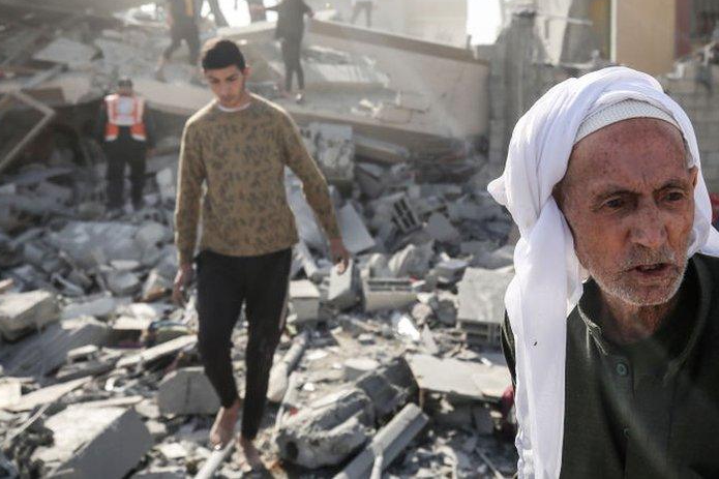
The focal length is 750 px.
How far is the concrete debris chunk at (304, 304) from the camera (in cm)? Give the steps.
Opposite edges: (304, 279), (304, 323)
Physical span ≈ 35.9 cm
Apparent span = 323 - 279 = 44 px
Distance from the camera = focal length × physical span / apparent span = 750 × 35.9 / 44 = 611.9 cm
